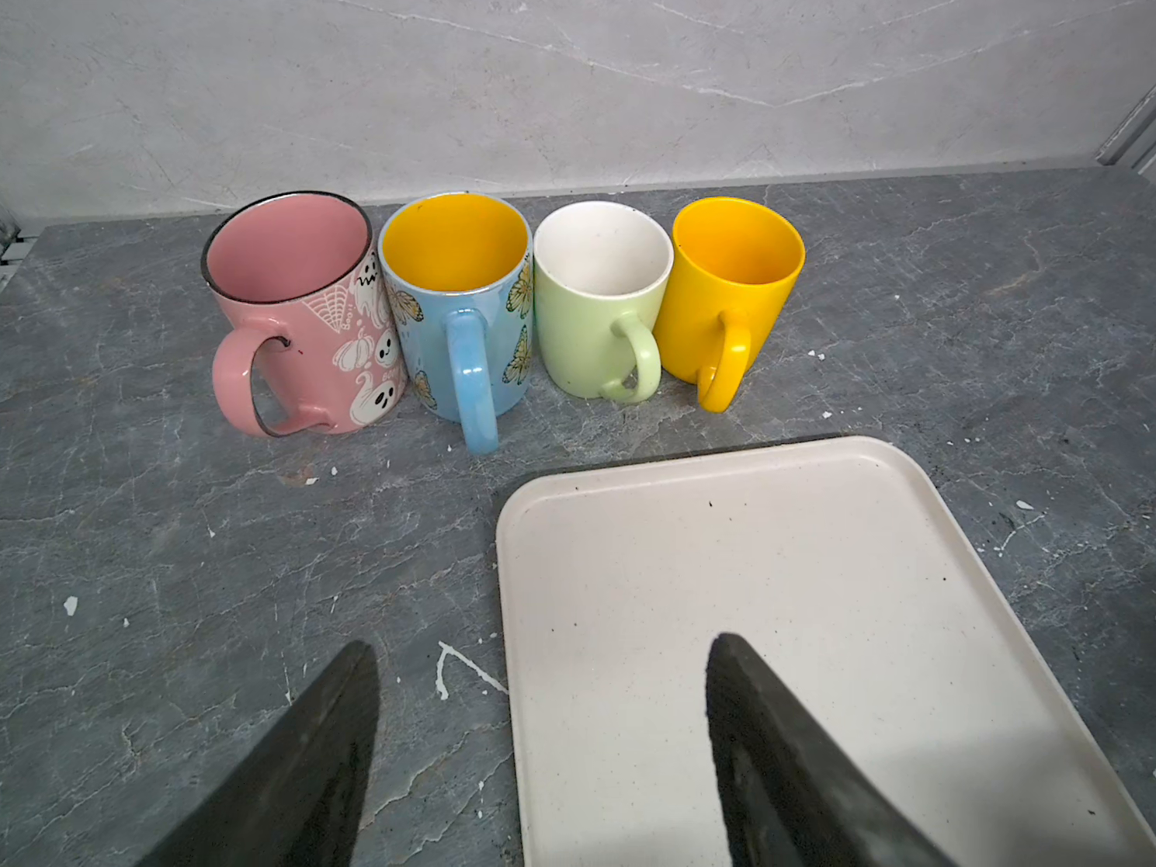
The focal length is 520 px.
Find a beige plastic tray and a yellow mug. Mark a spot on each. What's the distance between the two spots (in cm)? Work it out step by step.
Beige plastic tray: at (805, 548), depth ~ 30.7 cm
Yellow mug: at (738, 251), depth ~ 36.0 cm
Offset across the image ~ 17.6 cm
Depth offset = 36.0 - 30.7 = 5.3 cm
Straight-line distance = sqrt(offset across the image**2 + depth offset**2) = sqrt(17.6**2 + 5.3**2) = 18.4 cm
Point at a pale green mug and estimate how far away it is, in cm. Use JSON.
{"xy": [603, 251], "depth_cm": 34.4}
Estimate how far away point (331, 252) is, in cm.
31.7
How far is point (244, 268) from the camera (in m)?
0.294
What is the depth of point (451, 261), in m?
0.334
